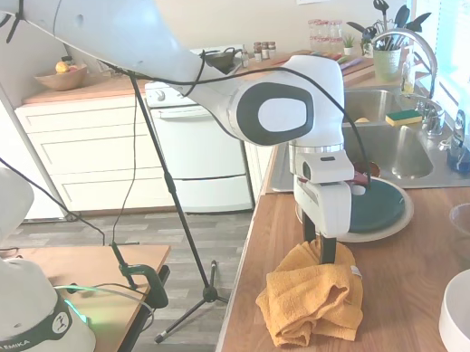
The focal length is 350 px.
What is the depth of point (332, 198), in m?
0.493
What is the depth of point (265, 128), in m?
0.474
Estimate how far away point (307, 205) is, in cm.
59.1
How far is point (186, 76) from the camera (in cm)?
53.2
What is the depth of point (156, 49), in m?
0.464
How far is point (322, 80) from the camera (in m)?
0.500
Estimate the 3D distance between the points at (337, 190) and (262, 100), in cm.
16.0
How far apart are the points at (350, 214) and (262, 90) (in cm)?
20.7
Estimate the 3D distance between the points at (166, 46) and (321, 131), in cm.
24.6
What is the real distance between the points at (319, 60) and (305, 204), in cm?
23.2
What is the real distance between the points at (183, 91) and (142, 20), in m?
0.144
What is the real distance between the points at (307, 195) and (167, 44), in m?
0.304
